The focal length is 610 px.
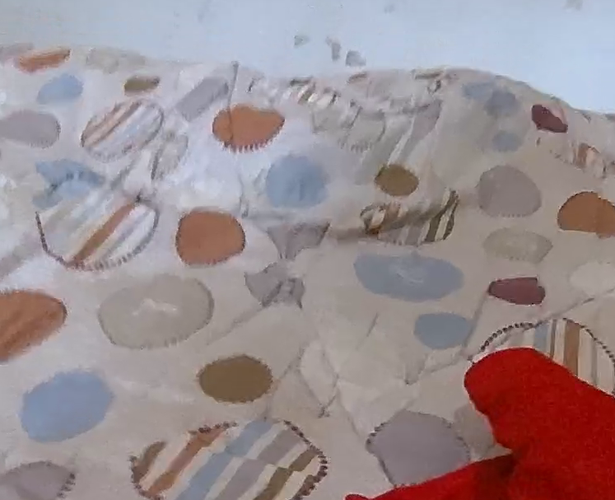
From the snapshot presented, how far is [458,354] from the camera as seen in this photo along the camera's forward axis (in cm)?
32.6

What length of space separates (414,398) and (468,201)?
0.23 meters

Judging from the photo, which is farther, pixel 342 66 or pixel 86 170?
pixel 342 66

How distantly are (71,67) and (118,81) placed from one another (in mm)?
70

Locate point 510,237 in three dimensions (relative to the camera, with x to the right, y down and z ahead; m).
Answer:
(0.151, -0.012, 0.446)

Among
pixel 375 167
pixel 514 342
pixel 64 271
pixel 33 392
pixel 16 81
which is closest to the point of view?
pixel 33 392

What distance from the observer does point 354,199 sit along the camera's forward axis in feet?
1.60

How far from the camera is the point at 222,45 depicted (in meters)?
1.39

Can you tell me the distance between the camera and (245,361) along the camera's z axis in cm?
31.9

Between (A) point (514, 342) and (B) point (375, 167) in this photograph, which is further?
(B) point (375, 167)

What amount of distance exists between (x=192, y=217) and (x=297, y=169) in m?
0.10

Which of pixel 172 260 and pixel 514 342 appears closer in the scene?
pixel 514 342

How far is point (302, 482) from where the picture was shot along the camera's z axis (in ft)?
0.78

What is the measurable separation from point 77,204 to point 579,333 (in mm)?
352

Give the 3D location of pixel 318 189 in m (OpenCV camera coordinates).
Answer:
(0.007, -0.048, 0.486)

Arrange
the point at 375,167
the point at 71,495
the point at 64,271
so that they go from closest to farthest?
the point at 71,495 < the point at 64,271 < the point at 375,167

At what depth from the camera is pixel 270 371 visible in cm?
31.2

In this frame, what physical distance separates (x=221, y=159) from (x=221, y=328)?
0.19m

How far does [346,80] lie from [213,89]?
0.31 meters

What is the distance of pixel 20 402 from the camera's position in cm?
28.7

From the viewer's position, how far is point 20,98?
22.83 inches

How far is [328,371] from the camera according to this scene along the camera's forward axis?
1.036ft

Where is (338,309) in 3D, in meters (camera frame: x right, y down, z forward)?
(0.019, 0.036, 0.367)
